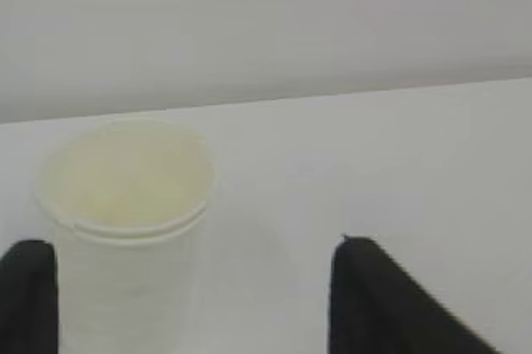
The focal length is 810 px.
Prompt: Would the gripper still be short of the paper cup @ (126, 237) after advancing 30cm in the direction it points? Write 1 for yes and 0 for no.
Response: 0

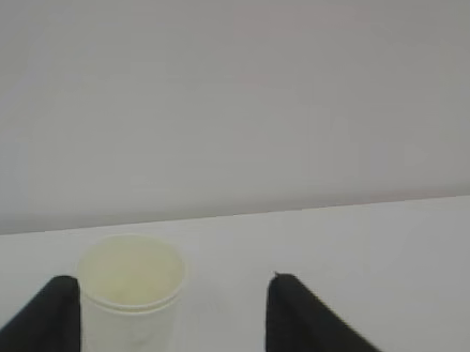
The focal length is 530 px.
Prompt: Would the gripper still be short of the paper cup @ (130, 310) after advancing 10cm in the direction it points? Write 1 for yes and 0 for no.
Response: 1

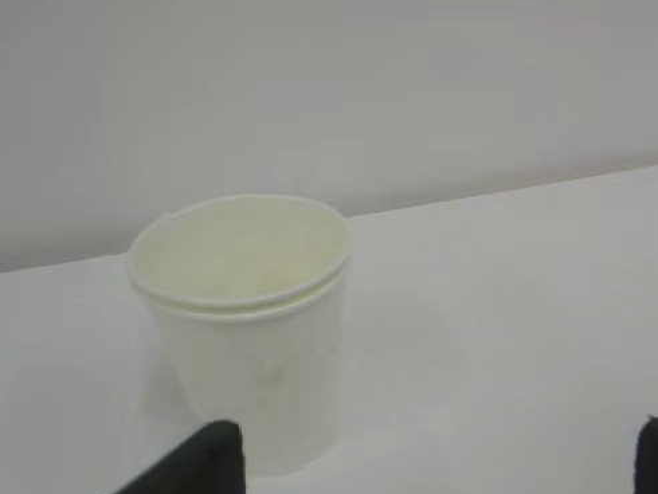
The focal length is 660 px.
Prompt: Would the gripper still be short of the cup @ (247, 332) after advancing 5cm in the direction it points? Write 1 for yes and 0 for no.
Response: 1

